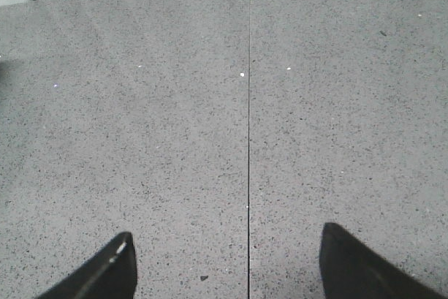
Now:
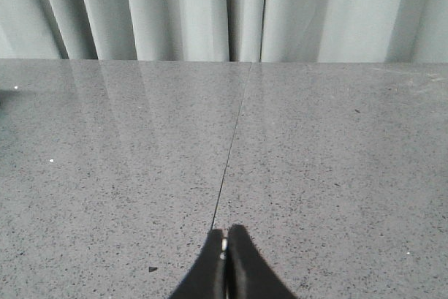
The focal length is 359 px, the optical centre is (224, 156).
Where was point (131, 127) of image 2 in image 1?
[138, 98]
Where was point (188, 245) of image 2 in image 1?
[230, 246]
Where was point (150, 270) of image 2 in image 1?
[201, 279]
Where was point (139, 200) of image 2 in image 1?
[172, 198]
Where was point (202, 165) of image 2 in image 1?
[223, 143]
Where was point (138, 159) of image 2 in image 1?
[157, 144]
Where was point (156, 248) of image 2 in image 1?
[201, 253]
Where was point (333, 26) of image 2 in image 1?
out of view
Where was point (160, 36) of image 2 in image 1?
out of view
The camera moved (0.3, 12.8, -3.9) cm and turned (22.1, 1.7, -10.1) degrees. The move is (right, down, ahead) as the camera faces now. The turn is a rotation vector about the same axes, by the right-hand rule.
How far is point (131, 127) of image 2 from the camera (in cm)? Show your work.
Same point in image 1: (138, 98)
Lens distortion: small
With the camera's turn undone = (138, 98) rotated by (-22.1, -1.7, 10.1) degrees = (125, 222)
Shift in y = 222 − 127 = 95 px
Pixels from centre = 222 − 156 = 66 px
Depth = (focal length × move down − pixels from centre × move ahead) ÷ shift = (359 × 12.8 − 66 × (-3.9)) ÷ 95 = (4595.2 − (-257.4)) ÷ 95 = 4852.6 ÷ 95 = 51.1 cm
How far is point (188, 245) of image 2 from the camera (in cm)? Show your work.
Same point in image 1: (230, 246)
Lens distortion: small
With the camera's turn undone = (230, 246) rotated by (-22.1, -1.7, 10.1) degrees = (186, 416)
Shift in y = 416 − 245 = 171 px
Pixels from centre = 416 − 156 = 260 px
Depth = (focal length × move down − pixels from centre × move ahead) ÷ shift = (359 × 12.8 − 260 × (-3.9)) ÷ 171 = (4595.2 − (-1014)) ÷ 171 = 5609.2 ÷ 171 = 32.8 cm
